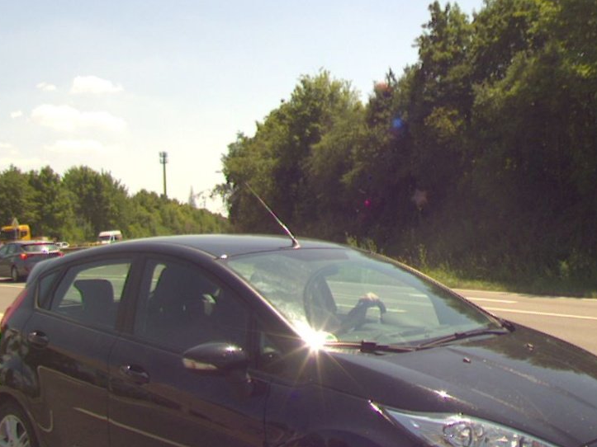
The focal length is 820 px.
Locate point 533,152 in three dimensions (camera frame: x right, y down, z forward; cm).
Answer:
(851, -246, 2918)

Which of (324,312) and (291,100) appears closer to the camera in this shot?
(324,312)

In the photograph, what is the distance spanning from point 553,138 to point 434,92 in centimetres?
615

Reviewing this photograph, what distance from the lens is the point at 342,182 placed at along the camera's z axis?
41366 mm

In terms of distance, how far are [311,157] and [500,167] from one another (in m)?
18.7

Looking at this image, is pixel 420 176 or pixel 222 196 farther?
pixel 222 196

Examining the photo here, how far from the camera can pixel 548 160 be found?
28.9m

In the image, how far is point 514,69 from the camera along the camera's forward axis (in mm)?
31020

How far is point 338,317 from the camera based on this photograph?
4.57 meters

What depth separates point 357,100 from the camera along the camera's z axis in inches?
1970

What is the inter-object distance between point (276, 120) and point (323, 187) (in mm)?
18879

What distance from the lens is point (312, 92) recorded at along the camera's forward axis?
162 ft

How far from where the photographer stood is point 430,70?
112 ft

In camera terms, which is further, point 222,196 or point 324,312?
point 222,196

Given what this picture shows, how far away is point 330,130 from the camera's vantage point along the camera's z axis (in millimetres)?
47185

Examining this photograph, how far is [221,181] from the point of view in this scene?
60746 mm

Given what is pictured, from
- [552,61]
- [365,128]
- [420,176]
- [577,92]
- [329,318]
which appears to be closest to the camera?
[329,318]

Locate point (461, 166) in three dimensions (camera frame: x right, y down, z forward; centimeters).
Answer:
(685, -233, 3389)

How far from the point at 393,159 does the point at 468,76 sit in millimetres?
6338

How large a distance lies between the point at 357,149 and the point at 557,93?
12.8 m

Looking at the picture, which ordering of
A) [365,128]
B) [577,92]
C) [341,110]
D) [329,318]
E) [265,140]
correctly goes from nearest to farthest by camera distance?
[329,318] < [577,92] < [365,128] < [341,110] < [265,140]

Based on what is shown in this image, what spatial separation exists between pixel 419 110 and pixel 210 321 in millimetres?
29197

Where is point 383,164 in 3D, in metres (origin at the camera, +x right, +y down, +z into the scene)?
(3.92, -2.58, 36.89)
